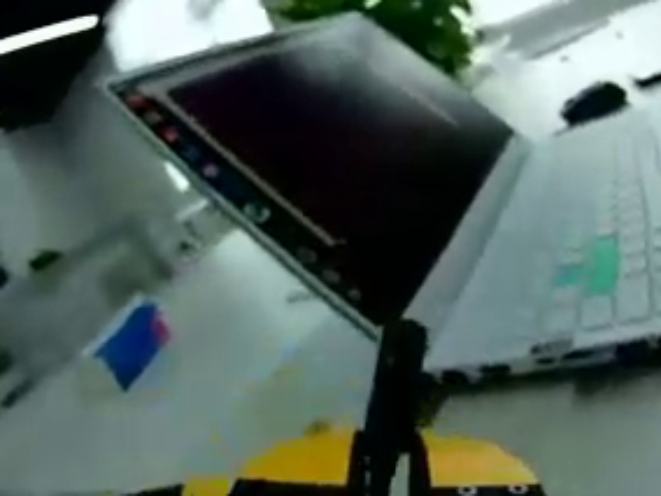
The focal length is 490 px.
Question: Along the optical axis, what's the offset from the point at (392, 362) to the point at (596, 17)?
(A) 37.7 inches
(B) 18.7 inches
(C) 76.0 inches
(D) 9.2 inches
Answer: (C)

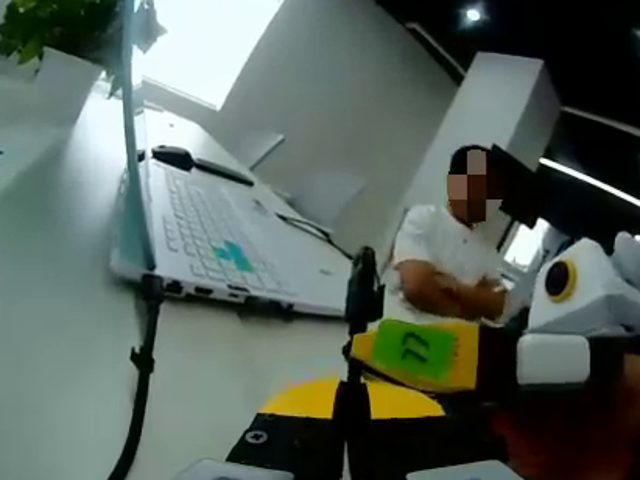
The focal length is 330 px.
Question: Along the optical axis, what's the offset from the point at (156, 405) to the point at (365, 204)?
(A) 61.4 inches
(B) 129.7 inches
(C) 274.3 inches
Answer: (B)

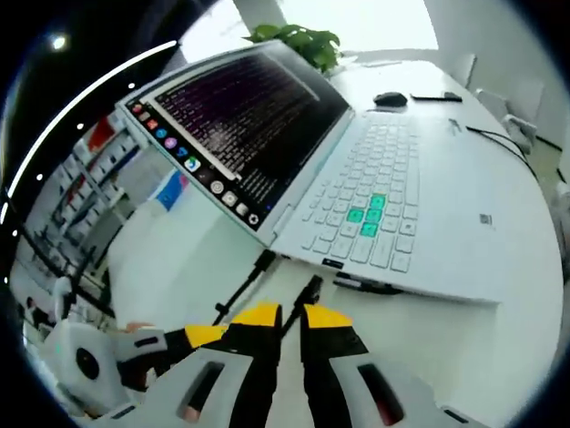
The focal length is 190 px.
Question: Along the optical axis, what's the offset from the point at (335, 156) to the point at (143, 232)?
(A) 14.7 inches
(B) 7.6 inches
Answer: (B)

